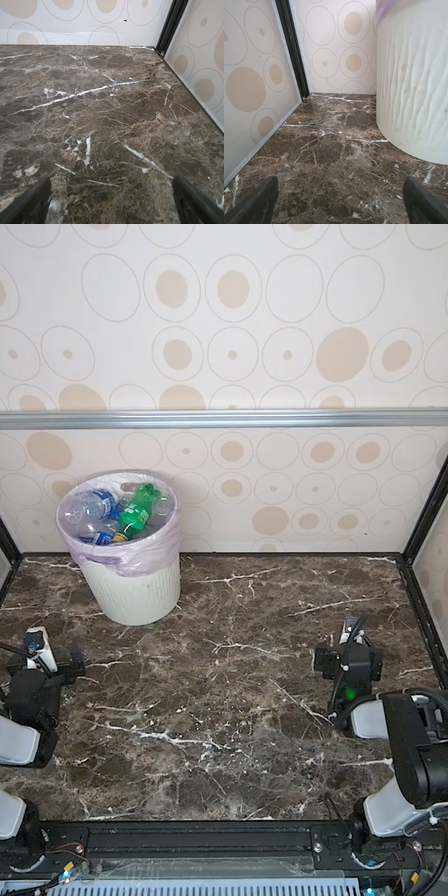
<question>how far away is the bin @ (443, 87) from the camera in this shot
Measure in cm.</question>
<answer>14.8 cm</answer>
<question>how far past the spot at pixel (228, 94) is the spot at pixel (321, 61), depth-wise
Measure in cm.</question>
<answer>19.8 cm</answer>
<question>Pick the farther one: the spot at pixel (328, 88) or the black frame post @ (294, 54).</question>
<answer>the spot at pixel (328, 88)</answer>
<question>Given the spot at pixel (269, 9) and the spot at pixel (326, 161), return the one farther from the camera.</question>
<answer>the spot at pixel (269, 9)</answer>
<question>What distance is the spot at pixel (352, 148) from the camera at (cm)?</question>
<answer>26.3 cm</answer>
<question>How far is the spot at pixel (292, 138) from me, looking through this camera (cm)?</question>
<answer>31.0 cm</answer>
